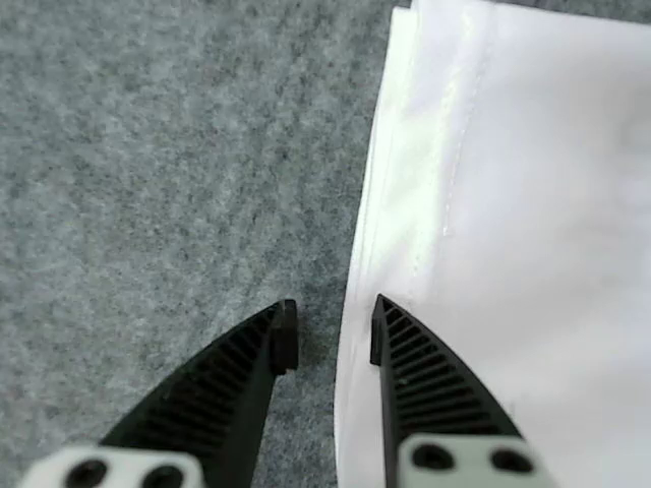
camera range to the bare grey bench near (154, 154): 13.5 cm.
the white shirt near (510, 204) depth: 13.2 cm.
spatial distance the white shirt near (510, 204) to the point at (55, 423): 15.2 cm.
